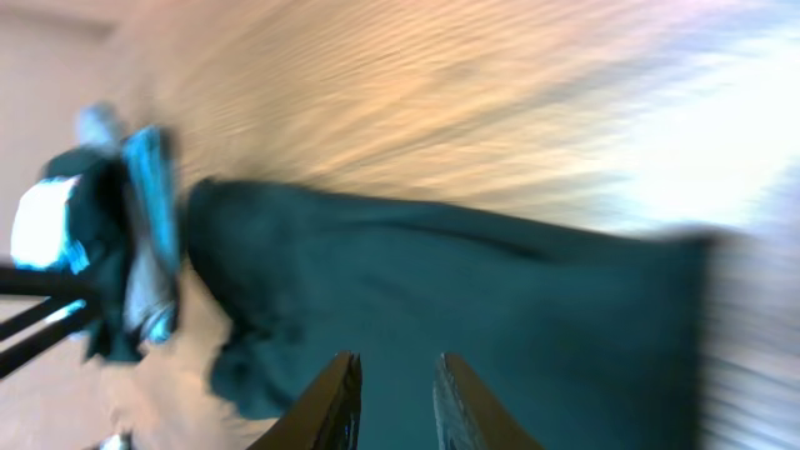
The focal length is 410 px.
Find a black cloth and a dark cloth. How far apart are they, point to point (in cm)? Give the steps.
Black cloth: at (395, 280), depth: about 22.9 cm
Dark cloth: at (98, 226), depth: about 46.9 cm
Gap across the image: about 34.9 cm
Depth gap = 46.9 - 22.9 = 24.0 cm
Distance = sqrt(gap across the image^2 + depth gap^2) = sqrt(34.9^2 + 24.0^2) = 42.4 cm
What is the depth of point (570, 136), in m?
0.169
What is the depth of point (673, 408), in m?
0.147
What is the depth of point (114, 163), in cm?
49.1
